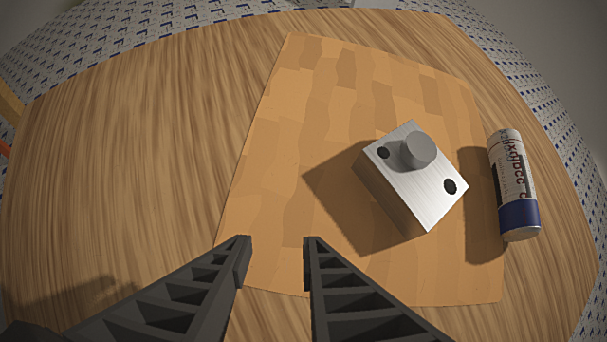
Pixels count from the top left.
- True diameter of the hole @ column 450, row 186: 1.7 centimeters
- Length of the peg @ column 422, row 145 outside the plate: 1.4 centimeters
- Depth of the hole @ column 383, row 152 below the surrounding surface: 1.4 centimeters
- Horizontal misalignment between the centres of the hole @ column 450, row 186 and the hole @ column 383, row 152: 7.2 centimeters
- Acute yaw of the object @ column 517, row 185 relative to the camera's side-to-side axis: 80°
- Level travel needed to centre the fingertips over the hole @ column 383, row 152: 12.3 centimeters
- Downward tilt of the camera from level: 63°
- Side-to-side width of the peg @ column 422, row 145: 3.2 centimeters
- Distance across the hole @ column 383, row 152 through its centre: 1.2 centimeters
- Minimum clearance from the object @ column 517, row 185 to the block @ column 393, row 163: 6.7 centimeters
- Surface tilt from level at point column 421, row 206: 0°
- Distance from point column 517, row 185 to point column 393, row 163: 16.1 centimeters
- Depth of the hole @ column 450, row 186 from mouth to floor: 0.9 centimeters
